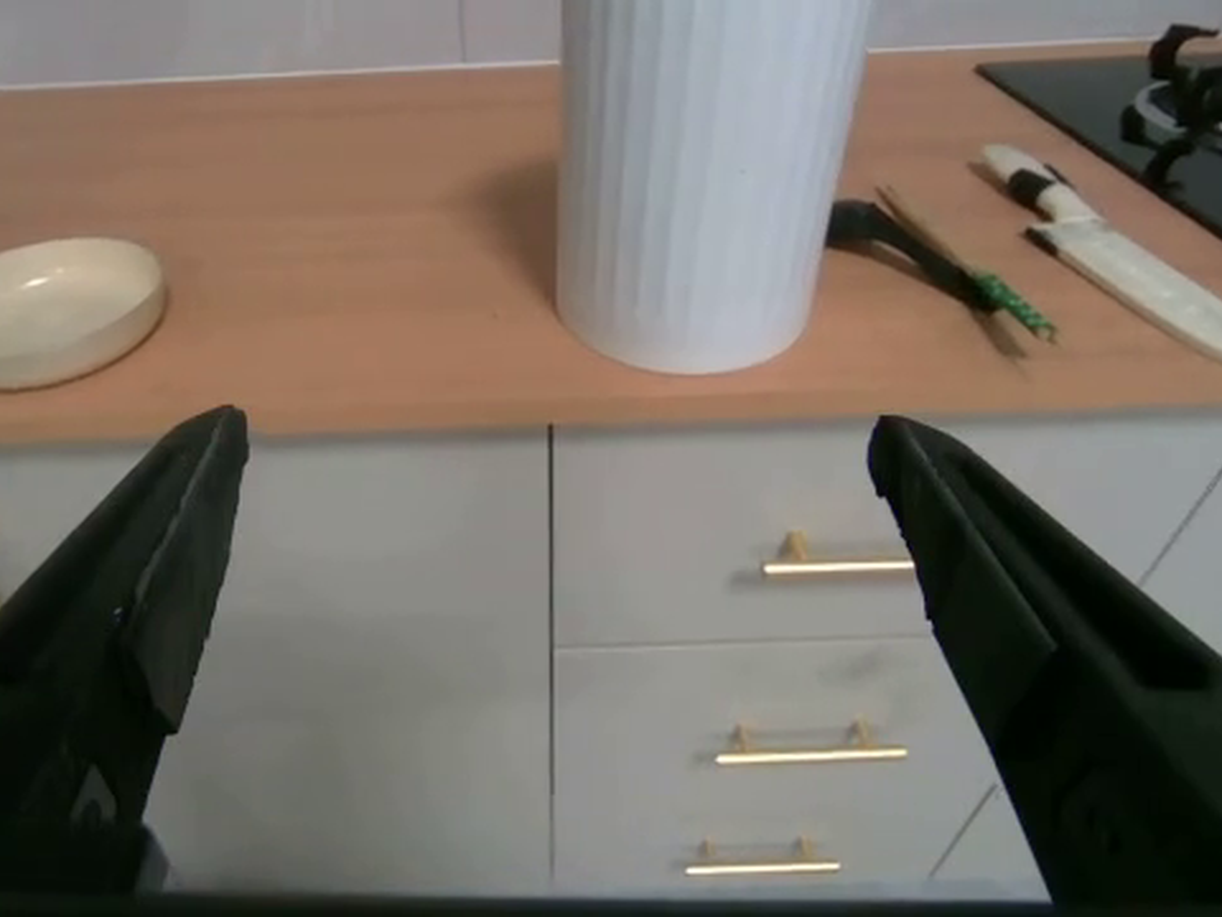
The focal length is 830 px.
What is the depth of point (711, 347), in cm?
40.5
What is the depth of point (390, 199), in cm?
57.1
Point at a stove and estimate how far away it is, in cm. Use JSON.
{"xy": [1195, 128], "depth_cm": 60.5}
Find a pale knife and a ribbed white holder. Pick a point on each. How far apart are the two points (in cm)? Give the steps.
Pale knife: pixel (1118, 248), depth ≈ 46.8 cm
Ribbed white holder: pixel (711, 164), depth ≈ 35.0 cm
Gap across the image ≈ 26.8 cm
Depth gap = 46.8 − 35.0 = 11.8 cm
Total distance = √(gap across the image² + depth gap²) = √(26.8² + 11.8²) = 29.3 cm
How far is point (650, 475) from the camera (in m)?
0.458
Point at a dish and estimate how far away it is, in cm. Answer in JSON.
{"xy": [36, 306], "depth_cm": 46.7}
